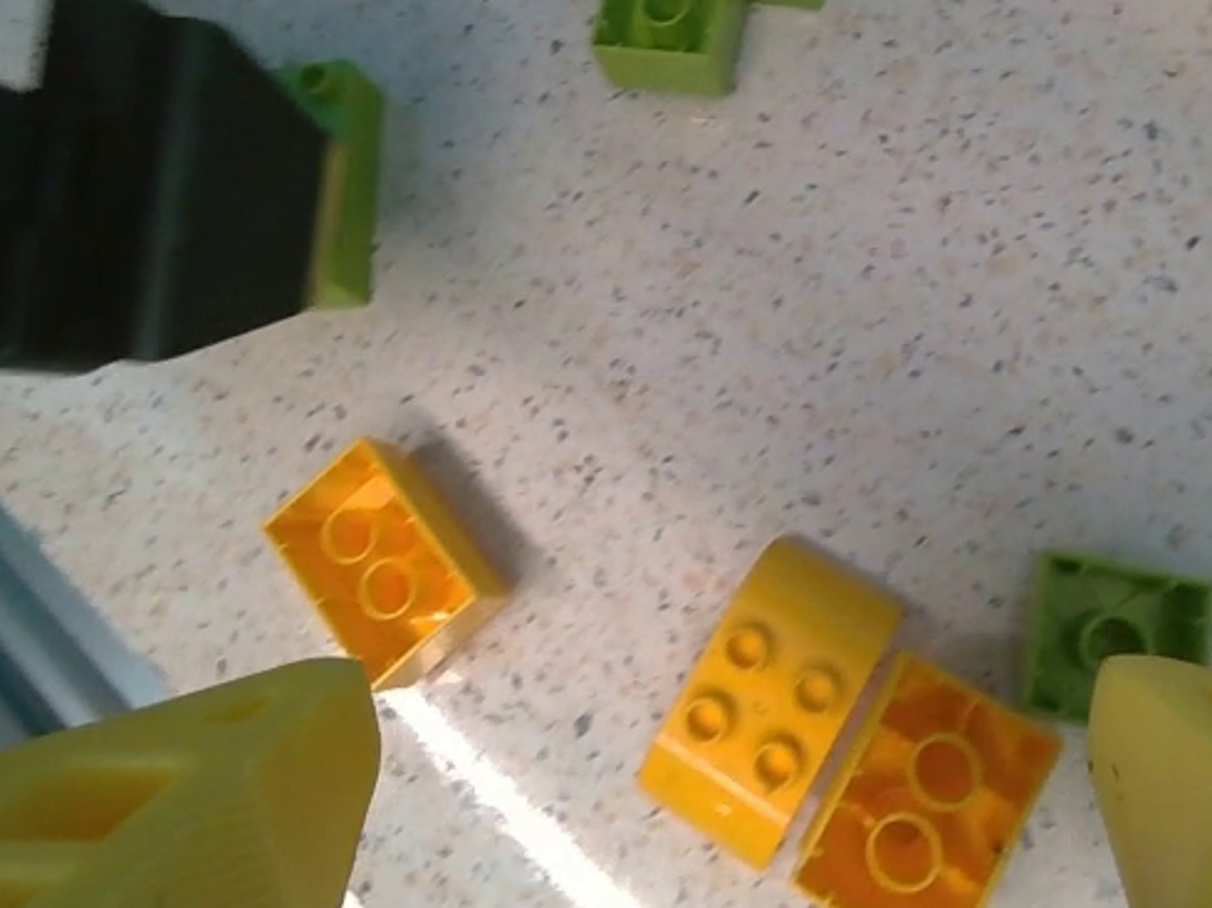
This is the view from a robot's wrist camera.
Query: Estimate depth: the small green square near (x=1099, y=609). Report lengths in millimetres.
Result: 187 mm
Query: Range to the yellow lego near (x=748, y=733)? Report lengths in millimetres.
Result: 193 mm
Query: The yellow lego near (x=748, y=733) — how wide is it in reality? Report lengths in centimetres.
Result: 3.1 cm
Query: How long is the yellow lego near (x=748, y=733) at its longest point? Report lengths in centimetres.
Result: 6.0 cm
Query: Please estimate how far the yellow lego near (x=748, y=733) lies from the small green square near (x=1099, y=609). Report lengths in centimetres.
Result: 7.3 cm
